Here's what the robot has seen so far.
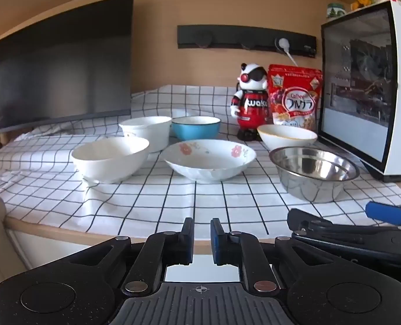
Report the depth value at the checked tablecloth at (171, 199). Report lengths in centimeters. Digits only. 34.1
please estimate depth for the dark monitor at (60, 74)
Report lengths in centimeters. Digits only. 59.0
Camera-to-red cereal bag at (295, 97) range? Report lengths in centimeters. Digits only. 61.8
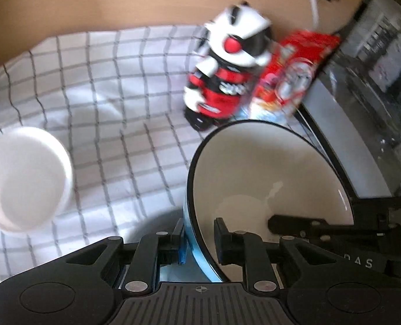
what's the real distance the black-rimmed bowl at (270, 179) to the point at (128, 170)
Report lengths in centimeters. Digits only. 24.2
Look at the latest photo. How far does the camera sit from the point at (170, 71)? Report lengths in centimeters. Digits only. 38.7
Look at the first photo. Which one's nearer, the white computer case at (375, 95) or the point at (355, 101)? white computer case at (375, 95)
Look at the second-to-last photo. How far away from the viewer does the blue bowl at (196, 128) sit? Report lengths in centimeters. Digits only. 54.7
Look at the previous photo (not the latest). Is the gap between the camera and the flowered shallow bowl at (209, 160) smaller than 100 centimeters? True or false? True
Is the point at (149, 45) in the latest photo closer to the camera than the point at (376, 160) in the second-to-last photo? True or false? True
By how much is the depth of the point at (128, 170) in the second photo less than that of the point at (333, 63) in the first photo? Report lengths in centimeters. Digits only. 20.4
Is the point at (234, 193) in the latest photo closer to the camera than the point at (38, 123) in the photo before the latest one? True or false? True
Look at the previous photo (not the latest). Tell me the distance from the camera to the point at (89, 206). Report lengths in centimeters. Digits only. 30.3
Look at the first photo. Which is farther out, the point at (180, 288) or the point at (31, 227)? point at (31, 227)
